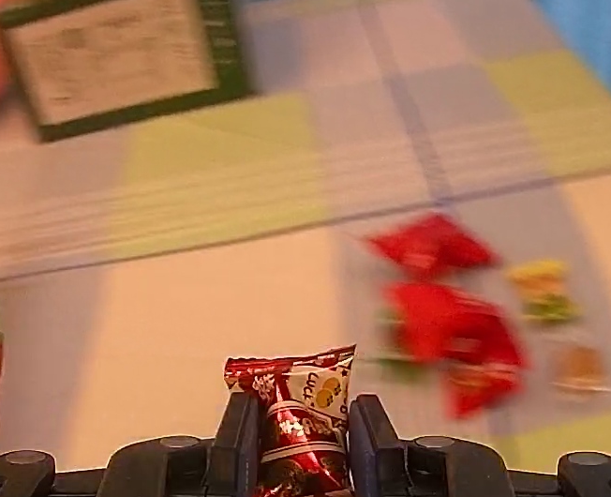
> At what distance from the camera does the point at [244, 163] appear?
0.507 m.
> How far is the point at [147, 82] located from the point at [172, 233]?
0.167 m.
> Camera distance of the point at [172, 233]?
0.462 m.
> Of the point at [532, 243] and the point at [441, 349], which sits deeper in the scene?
The point at [532, 243].
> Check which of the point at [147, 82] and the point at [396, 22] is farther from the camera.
The point at [396, 22].
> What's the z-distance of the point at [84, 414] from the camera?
0.360 m.
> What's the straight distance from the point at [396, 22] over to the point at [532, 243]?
0.331 m.
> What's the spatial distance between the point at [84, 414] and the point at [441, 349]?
0.192 m.
